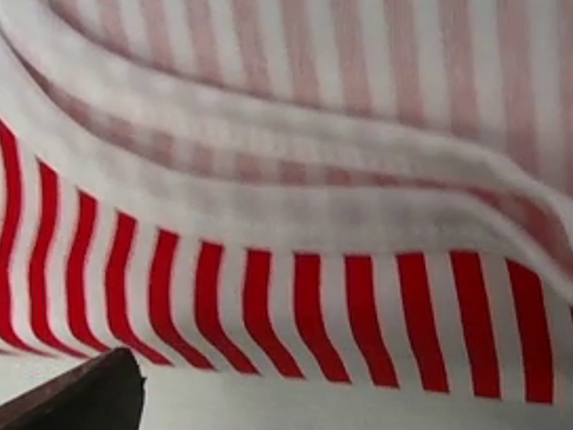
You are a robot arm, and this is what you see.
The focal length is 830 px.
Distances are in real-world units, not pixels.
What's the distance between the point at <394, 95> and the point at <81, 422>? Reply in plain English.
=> Around 7.2 centimeters.
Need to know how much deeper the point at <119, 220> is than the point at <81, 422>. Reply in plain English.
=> 5.0 centimeters.
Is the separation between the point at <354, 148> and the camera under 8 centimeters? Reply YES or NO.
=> NO.
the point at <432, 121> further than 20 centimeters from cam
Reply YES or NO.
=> NO.
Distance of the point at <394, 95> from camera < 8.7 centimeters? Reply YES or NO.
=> NO.
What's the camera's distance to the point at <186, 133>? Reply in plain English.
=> It's 16.1 centimeters away.
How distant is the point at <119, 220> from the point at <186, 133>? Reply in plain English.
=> Straight line: 2.6 centimeters.
